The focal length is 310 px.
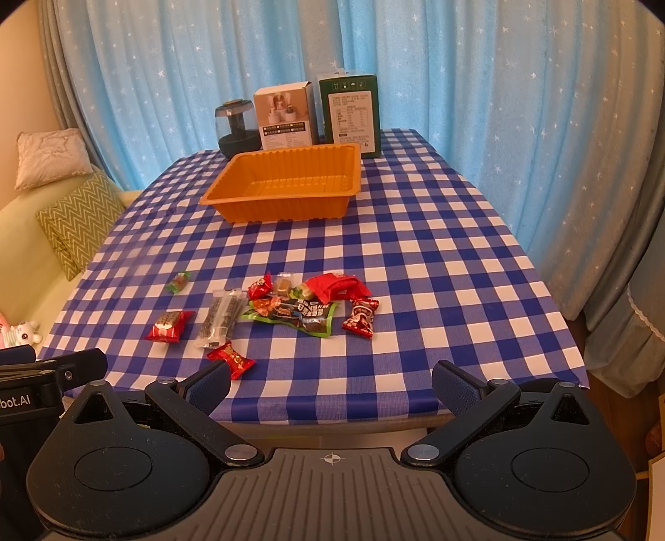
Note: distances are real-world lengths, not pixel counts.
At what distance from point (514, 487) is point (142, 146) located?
1.672 meters

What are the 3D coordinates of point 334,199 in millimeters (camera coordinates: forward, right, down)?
(481, 4, -140)

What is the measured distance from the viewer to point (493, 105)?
763 millimetres

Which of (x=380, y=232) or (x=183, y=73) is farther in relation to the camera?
(x=183, y=73)

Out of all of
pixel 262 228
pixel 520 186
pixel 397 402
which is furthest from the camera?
pixel 520 186

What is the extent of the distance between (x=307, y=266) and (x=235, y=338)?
14.9 centimetres

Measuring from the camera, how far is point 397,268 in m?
0.422

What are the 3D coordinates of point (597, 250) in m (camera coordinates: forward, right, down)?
(0.908, 1.074, -0.153)

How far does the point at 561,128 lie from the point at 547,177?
19.5 cm

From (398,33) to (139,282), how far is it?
3.036 ft

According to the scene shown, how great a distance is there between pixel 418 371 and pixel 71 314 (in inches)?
22.63

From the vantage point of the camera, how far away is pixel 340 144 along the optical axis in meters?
0.607

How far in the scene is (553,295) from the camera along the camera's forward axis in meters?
1.206

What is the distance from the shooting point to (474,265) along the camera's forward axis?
40.9cm

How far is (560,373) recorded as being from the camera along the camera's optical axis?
26.9 centimetres

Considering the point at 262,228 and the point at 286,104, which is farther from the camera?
the point at 286,104

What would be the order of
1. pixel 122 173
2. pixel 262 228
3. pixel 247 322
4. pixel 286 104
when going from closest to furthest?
pixel 247 322 → pixel 262 228 → pixel 286 104 → pixel 122 173

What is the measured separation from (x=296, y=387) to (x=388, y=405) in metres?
0.096

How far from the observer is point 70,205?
1001 mm

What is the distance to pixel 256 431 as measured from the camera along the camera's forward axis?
0.916 ft

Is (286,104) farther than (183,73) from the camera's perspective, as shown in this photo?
No

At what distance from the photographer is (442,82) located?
79.8 centimetres

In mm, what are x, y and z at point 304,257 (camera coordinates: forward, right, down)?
(460, -40, -45)
